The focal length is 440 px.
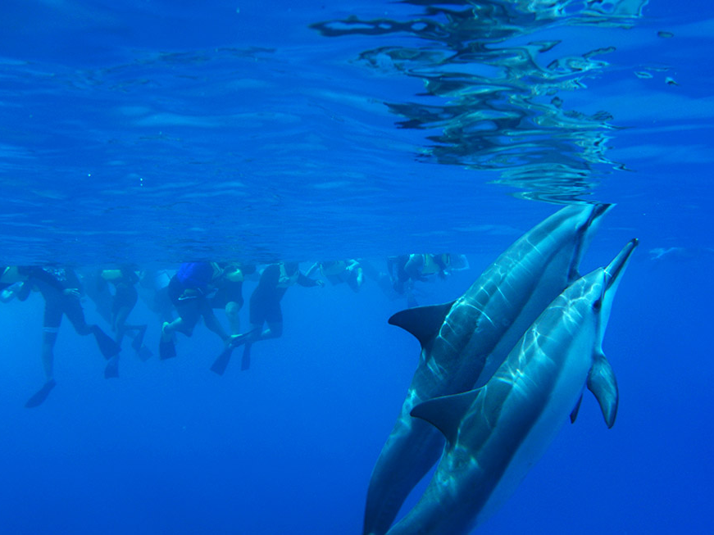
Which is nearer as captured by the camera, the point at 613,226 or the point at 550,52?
the point at 550,52

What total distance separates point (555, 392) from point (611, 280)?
736mm

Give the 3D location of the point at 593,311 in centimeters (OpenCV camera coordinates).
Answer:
(140, 26, 257)

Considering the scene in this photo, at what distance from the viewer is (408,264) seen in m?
17.9

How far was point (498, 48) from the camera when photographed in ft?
20.2

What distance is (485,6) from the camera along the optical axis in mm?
5236

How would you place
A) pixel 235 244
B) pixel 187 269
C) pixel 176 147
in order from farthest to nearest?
pixel 235 244
pixel 187 269
pixel 176 147

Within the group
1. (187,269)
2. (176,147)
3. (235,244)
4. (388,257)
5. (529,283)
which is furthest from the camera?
(388,257)

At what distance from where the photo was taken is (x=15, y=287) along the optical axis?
2338 centimetres

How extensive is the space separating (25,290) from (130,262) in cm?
643

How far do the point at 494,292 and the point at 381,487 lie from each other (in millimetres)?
1839

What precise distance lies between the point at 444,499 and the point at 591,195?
50.4 ft

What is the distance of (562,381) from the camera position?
2509 millimetres

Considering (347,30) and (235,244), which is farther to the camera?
(235,244)

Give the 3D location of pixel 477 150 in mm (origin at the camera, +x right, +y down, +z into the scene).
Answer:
(2916, -2836, 10530)

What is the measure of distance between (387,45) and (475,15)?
1.28 meters

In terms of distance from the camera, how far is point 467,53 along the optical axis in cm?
629

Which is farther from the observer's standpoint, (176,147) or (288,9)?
(176,147)

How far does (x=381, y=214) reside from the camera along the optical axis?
57.5 ft

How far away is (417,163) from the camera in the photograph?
454 inches

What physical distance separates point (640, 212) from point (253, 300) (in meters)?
17.5

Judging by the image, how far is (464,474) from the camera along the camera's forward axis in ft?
8.67

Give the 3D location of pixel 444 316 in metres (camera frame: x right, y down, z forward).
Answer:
(0.71, 0.40, 3.51)
